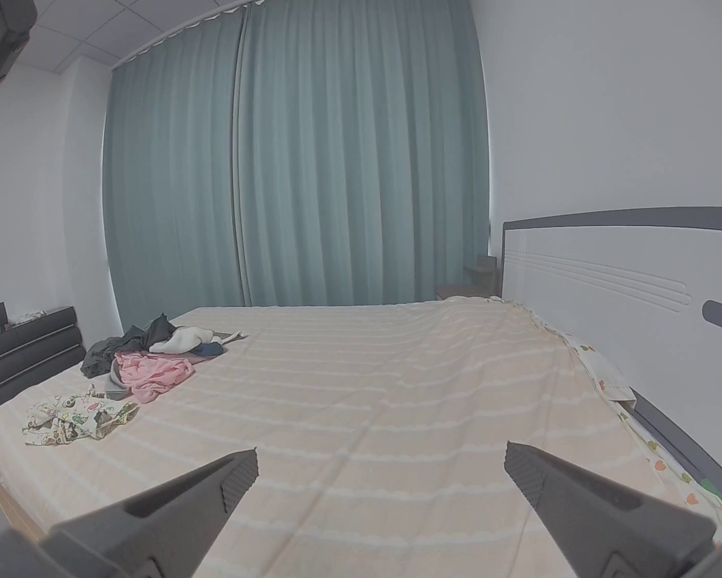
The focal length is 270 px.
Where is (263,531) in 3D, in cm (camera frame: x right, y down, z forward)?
(-14.0, 32.5, 26.7)

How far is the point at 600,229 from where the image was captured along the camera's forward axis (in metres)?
0.594

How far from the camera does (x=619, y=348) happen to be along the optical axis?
0.489 metres

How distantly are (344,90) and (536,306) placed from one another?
5.726ft

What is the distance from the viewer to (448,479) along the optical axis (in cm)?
33.2

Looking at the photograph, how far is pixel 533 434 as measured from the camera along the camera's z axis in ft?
1.184

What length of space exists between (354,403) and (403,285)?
4.246ft

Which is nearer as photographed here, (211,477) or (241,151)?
(211,477)

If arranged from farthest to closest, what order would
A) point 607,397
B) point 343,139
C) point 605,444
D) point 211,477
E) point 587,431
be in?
point 343,139
point 607,397
point 587,431
point 605,444
point 211,477

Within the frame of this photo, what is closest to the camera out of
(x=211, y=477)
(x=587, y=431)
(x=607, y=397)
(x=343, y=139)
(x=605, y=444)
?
(x=211, y=477)

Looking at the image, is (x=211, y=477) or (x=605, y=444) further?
(x=605, y=444)

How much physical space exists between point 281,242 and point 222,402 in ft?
4.568

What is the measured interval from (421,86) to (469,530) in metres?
2.151

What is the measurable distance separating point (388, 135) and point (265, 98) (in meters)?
0.922

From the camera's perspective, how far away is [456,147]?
1.618 metres

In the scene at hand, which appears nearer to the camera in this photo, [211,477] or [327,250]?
[211,477]

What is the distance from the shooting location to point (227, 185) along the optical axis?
178.5 cm

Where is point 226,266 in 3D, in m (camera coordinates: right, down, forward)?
(-1.004, -0.185, 1.894)

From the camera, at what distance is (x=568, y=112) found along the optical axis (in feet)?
2.283

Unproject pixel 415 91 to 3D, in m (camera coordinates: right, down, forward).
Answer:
(0.345, -1.332, 1.566)

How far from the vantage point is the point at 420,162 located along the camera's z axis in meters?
1.656

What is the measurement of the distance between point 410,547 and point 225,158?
223.7 cm

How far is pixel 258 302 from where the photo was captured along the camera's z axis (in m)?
1.926
